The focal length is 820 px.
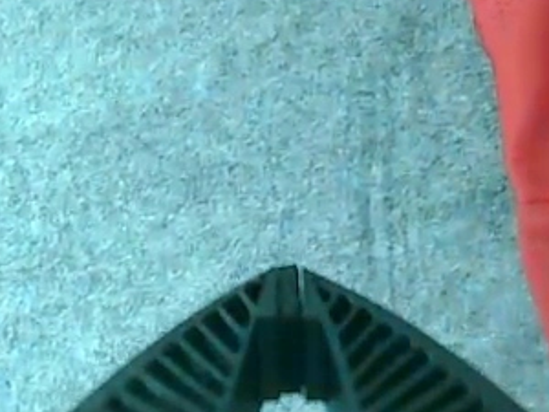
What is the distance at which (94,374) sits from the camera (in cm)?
30.3

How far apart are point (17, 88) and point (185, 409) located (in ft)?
0.921

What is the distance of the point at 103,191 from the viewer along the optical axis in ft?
1.052

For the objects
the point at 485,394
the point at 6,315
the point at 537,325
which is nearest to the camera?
the point at 485,394

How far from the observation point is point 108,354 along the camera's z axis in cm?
30.2

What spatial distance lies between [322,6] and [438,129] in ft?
0.218

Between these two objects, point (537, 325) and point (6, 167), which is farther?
point (6, 167)

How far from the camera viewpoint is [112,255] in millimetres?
312

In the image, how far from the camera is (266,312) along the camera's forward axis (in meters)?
0.123

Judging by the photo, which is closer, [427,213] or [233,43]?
[427,213]

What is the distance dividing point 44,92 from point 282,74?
0.110 meters

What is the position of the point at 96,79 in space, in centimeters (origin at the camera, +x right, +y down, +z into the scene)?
(-7.1, -5.1, 33.5)

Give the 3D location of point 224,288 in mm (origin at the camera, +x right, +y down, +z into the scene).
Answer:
(-17, 28, 286)

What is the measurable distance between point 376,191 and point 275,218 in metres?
0.037

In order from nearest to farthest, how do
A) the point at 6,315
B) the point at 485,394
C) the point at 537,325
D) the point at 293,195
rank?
the point at 485,394, the point at 537,325, the point at 293,195, the point at 6,315

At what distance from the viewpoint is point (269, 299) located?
126 mm

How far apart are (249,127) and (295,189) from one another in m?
0.031

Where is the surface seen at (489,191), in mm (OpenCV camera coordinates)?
(66, -4, 249)

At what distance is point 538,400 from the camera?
0.752 ft

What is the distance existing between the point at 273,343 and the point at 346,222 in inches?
5.91

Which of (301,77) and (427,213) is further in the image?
(301,77)

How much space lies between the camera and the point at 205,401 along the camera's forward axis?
0.104 meters

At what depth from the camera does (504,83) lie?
0.227 m
